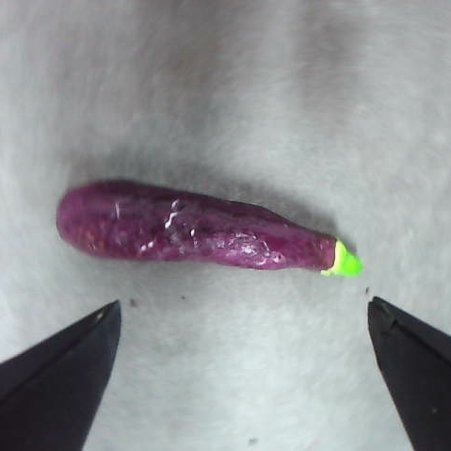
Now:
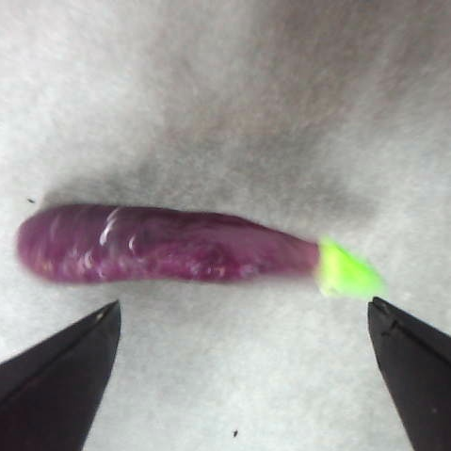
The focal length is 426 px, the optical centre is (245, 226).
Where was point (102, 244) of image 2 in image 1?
moved
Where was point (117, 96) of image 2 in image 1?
[40, 178]
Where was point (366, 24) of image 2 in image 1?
[236, 45]
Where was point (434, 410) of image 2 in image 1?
on the gripper
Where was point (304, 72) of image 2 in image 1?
[198, 102]
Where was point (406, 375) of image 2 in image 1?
on the gripper
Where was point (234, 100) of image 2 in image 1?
[147, 146]
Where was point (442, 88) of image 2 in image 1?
[320, 77]
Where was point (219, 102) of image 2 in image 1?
[134, 152]
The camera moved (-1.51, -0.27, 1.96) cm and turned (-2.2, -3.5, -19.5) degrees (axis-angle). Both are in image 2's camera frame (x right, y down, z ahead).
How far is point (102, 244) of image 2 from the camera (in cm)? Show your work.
In image 1: it moved, so can't triangulate
Estimated depth ≈ 22.4 cm
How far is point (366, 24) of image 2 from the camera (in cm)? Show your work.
In image 1: (236, 45)
Lens distortion: small
Without the rotation = (236, 45) rotated by (2.2, 3.5, 19.5) degrees = (327, 37)
Parallax in x = 327 - 366 = -39 px
Pixels from centre = 327 - 245 = 82 px
Depth = (focal length * move right - pixels from centre * move ahead) / parallax = (426 * (-1.51) - 82 * 1.96) / (-39) = (-643.26 - 160.72) / (-39) = -803.98 / (-39) = 20.6 cm
